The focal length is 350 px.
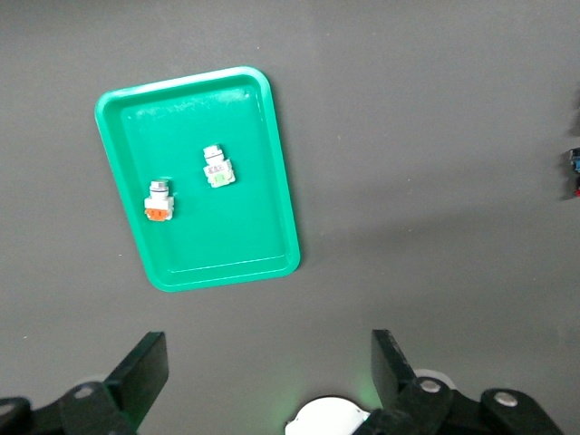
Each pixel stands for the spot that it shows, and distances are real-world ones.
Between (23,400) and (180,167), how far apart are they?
1.621ft

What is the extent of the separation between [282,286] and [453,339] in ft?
1.111

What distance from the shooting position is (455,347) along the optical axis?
661mm

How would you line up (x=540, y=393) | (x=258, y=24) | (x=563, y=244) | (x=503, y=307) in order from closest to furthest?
(x=258, y=24) < (x=563, y=244) < (x=503, y=307) < (x=540, y=393)

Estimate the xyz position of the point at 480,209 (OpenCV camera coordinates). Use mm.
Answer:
(310, -19, 576)

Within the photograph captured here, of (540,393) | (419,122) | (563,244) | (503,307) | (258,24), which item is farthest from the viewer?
(540,393)

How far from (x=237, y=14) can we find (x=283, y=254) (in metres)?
0.373

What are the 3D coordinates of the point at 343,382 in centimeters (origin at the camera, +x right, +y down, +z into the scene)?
(10.2, 32.1, 69.5)

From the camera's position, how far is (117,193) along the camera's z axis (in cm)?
58.1

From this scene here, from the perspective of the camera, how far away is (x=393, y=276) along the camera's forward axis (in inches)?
24.31

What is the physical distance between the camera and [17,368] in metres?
0.699

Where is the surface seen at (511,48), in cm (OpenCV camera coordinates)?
(31.4, -24.9, 50.0)

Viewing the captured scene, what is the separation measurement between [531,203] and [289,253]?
40.5 centimetres

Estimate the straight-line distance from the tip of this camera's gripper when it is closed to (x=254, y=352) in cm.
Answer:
55.1

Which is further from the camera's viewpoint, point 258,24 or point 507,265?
point 507,265

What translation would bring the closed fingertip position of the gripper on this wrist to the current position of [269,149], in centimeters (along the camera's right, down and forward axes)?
(-2.5, -17.0, 36.8)

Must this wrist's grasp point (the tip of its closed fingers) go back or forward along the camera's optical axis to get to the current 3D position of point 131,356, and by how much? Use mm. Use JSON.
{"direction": "back", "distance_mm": 36}

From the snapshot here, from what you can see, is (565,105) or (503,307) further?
(503,307)

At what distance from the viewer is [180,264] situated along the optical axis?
617 mm

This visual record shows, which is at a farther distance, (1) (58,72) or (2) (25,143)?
(2) (25,143)

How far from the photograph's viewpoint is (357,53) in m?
0.506

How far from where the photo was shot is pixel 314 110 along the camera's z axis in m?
0.533

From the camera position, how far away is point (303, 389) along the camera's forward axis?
703mm

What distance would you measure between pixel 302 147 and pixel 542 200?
1.320ft

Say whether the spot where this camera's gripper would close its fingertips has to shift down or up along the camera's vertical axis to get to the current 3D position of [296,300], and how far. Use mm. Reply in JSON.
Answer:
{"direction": "down", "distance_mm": 81}

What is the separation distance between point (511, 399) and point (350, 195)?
48.7 centimetres

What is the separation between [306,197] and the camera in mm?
576
